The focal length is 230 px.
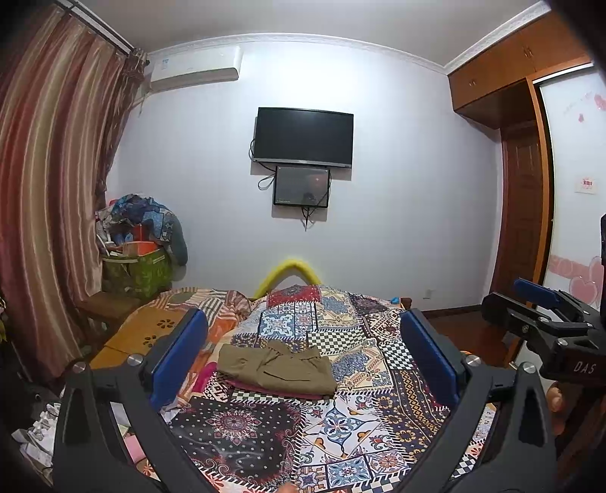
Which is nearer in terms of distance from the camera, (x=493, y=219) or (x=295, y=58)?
(x=295, y=58)

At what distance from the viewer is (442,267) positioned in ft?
6.25

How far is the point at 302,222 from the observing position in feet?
5.76

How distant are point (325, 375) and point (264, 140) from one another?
61.17 inches

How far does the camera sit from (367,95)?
1.60m

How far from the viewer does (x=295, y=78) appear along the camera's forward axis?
1551 mm

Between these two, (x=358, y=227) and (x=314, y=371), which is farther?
(x=358, y=227)

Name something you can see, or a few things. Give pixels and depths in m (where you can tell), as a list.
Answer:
- wooden wardrobe [527, 182]
- patchwork bedspread [333, 425]: 0.379 m

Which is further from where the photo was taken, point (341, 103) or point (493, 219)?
point (493, 219)

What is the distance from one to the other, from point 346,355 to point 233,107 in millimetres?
1842

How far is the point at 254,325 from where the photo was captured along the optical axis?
0.85 m

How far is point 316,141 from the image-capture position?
1.60 m

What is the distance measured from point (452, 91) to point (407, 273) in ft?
6.18

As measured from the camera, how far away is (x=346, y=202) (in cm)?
174.7

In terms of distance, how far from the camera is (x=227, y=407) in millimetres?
394

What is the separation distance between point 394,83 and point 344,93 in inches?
20.29

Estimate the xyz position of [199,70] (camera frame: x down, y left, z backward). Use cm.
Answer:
(-141.8, 85.2, -135.7)

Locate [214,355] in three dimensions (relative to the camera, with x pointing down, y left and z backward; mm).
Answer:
(359, 289, -651)
